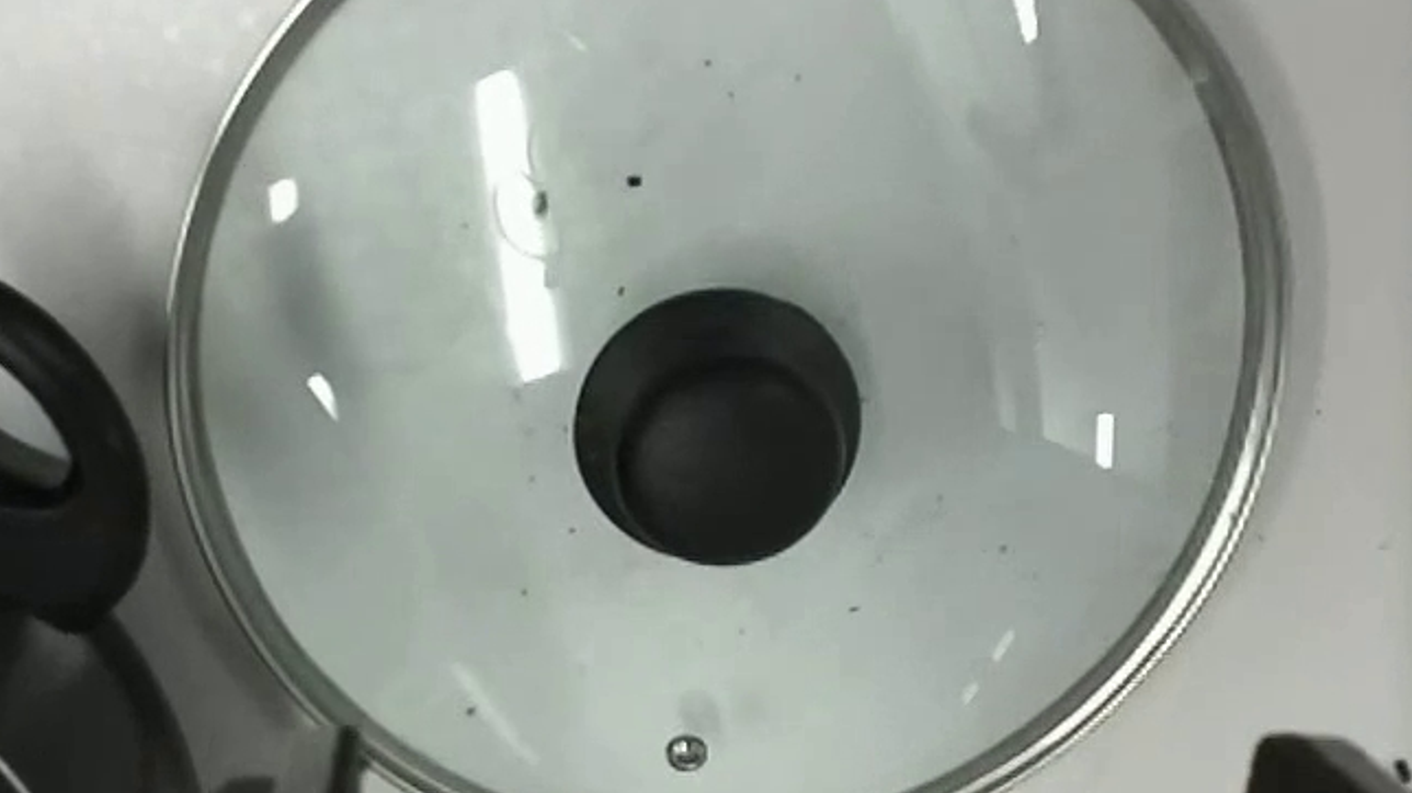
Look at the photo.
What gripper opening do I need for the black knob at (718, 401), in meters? I'd say 0.062 m.
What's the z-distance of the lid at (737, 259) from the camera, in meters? The camera is 0.362 m from the lid at (737, 259).
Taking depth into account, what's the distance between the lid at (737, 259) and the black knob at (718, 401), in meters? 0.044 m
